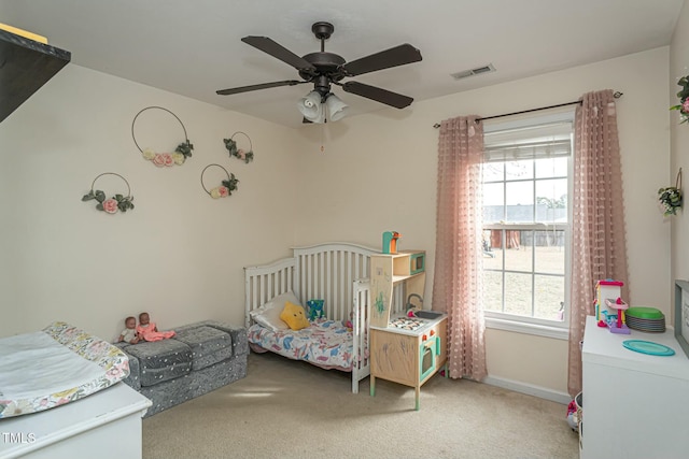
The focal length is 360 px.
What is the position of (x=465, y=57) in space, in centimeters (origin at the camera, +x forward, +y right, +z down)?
(244, 82, -116)

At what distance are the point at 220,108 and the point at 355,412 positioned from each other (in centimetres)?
292

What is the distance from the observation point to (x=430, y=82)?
2.85 meters

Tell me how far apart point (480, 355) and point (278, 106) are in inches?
112

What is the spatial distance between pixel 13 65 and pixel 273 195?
3.35 metres

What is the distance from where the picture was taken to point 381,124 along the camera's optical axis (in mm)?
3580

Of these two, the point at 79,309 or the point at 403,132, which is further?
the point at 403,132

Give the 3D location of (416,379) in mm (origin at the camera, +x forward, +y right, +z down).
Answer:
(2557, 507, 1067)

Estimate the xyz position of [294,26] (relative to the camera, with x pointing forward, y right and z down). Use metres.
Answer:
(2.04, -0.28, -1.15)

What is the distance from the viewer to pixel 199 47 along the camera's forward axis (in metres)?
2.31

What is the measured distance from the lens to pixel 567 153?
2.68m

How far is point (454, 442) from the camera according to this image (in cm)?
218

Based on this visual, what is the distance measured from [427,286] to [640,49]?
225 centimetres

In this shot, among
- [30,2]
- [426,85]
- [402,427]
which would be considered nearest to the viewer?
[30,2]

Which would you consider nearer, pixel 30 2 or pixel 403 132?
pixel 30 2

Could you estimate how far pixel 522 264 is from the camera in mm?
2920

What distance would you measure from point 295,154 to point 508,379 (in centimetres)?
315

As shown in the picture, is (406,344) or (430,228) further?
(430,228)

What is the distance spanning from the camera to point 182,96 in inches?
125

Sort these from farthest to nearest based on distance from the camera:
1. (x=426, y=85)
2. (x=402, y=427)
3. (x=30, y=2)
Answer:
(x=426, y=85), (x=402, y=427), (x=30, y=2)

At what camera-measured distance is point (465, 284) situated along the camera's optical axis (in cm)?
292

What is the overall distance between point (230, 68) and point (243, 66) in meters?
0.11

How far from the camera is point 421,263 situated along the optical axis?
10.6 feet
